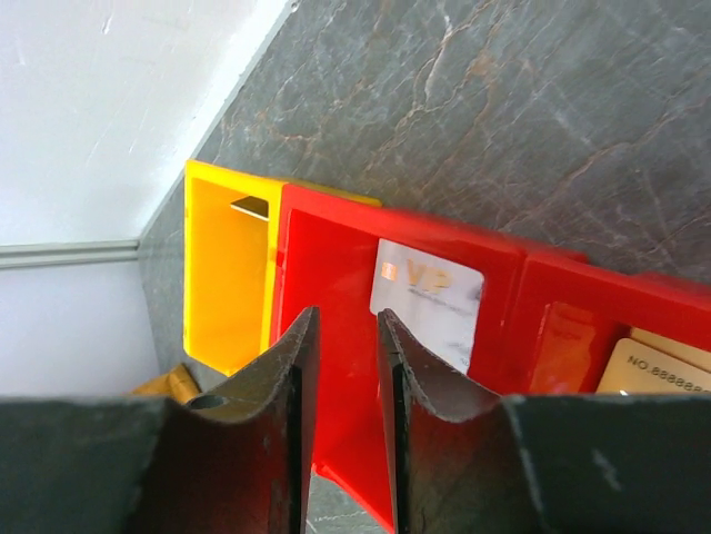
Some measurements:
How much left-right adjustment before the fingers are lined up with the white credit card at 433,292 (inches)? right 1.6in
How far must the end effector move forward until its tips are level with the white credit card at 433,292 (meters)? 0.042m
